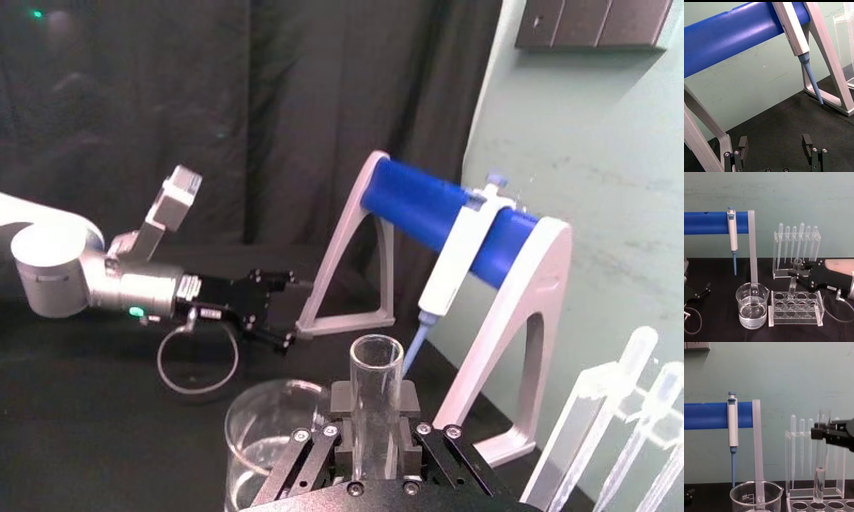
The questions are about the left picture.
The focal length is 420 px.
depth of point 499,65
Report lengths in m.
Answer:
That's 0.90m.
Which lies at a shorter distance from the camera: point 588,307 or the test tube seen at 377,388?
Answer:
Looks like the test tube seen at 377,388.
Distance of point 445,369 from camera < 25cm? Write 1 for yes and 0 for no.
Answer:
0
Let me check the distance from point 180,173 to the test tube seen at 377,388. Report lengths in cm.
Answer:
Around 30cm.
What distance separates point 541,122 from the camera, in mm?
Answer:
814mm from the camera.
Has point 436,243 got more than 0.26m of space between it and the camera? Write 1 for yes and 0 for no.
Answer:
1
